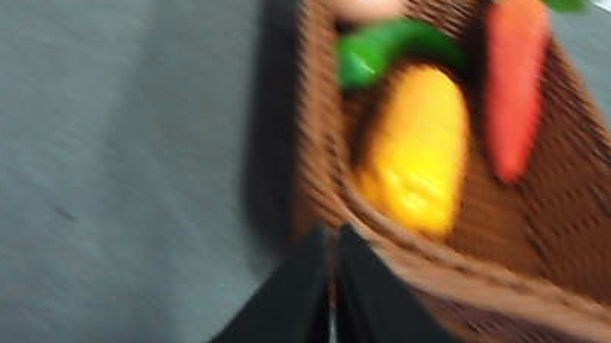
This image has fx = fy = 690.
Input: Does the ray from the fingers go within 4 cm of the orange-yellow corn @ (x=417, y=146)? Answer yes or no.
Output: no
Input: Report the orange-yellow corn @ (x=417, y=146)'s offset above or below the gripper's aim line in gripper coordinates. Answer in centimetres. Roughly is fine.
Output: down by 6 cm
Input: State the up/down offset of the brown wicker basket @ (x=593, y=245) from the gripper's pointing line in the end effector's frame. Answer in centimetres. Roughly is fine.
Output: down by 13 cm
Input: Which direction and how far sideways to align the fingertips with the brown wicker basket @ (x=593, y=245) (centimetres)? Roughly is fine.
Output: right by 13 cm
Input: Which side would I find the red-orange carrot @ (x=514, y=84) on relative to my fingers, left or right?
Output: right
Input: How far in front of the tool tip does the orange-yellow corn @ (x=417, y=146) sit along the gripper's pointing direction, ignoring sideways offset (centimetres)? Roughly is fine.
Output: 16 cm
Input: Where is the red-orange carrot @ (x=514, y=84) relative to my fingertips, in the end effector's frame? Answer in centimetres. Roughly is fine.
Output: right by 11 cm, down by 8 cm, forward by 29 cm
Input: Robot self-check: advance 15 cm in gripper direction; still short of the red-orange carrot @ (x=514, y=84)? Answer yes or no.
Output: yes
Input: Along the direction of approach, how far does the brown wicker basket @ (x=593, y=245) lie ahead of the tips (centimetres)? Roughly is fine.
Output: 19 cm
